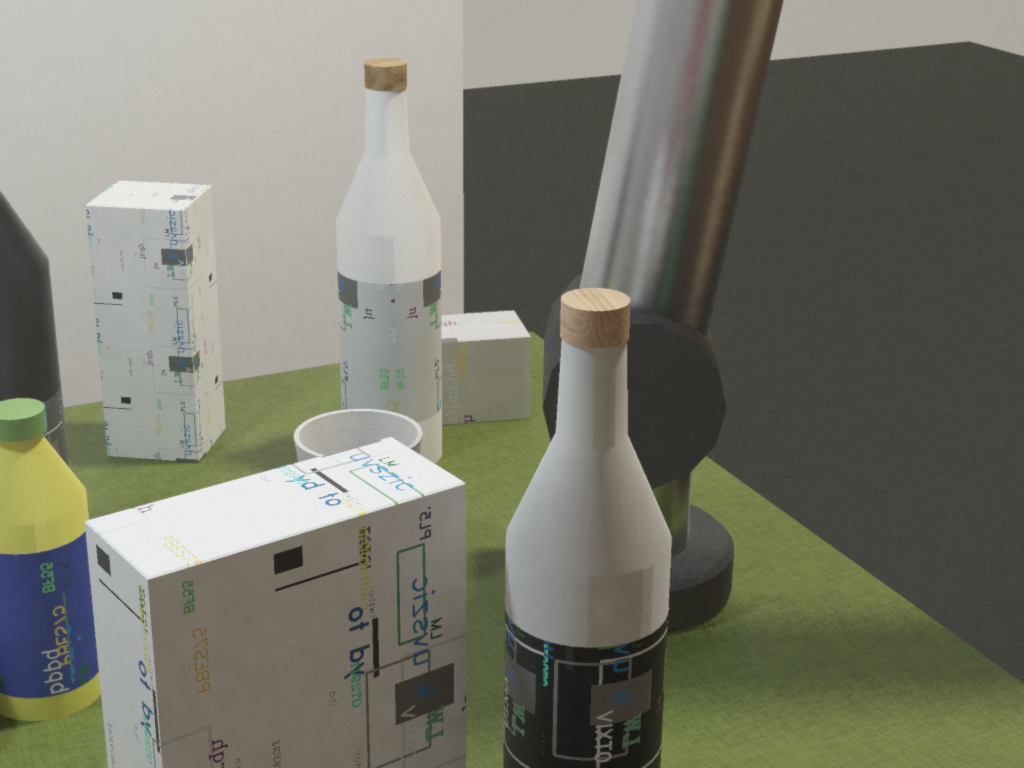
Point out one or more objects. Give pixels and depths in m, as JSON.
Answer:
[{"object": "bottle", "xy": [587, 570], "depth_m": 0.749}]

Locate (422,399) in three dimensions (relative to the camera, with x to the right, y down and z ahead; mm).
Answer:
(-66, 11, 1267)

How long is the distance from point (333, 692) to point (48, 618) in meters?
0.255

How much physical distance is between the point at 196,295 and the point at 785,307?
2834mm

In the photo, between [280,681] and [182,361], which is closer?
[280,681]

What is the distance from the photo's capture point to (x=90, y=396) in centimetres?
159.1

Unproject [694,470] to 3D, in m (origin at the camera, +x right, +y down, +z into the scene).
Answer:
(0.138, 0.065, 1.290)

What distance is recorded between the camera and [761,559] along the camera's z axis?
1.160 m

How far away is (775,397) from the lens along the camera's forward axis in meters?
3.454

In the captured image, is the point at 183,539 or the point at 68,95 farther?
the point at 68,95

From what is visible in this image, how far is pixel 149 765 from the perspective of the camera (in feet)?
2.417

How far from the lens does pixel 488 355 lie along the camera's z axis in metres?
1.349

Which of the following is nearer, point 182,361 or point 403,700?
point 403,700

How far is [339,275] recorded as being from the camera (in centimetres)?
124.6

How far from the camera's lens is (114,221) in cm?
123.0

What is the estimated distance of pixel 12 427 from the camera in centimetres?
92.2

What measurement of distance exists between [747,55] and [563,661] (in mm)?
380

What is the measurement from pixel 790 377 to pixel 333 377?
2.222 meters
